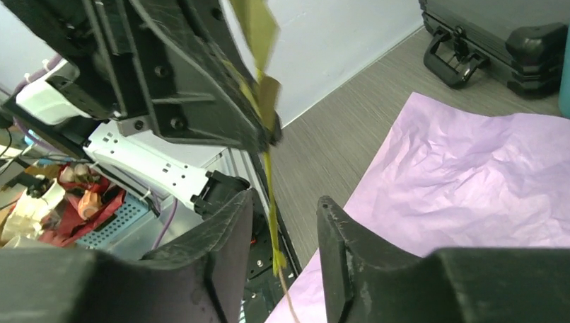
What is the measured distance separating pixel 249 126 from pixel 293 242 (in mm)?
424

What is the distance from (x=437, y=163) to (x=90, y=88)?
17.99 inches

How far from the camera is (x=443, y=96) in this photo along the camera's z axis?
1.812 feet

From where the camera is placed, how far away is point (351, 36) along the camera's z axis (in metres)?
0.751

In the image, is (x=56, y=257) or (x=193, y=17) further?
(x=193, y=17)

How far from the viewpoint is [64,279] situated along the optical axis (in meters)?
0.032

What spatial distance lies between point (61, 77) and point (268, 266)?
0.390 metres

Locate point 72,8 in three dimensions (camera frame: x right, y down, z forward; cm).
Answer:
(-14.0, -10.1, 20.3)

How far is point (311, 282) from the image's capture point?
0.459 meters

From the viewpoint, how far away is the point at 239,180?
0.533 meters

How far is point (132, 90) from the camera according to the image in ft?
0.596

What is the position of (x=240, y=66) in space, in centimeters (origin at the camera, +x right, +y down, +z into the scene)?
(-2.2, -4.8, 15.3)

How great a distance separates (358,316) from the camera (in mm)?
62

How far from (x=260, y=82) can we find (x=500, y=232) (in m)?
0.386

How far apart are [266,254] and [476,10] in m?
0.536

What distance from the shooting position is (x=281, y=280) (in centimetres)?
47.7

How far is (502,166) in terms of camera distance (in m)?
0.399

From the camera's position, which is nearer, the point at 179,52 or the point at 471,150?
the point at 179,52

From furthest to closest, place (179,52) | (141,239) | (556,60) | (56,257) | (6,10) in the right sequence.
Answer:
(141,239), (6,10), (556,60), (179,52), (56,257)

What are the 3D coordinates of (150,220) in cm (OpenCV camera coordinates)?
(-36.0, 15.9, 82.2)

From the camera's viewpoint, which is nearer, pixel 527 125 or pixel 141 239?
pixel 527 125

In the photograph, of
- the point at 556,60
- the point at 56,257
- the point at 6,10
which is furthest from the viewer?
the point at 6,10

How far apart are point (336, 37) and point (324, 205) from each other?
70.7cm
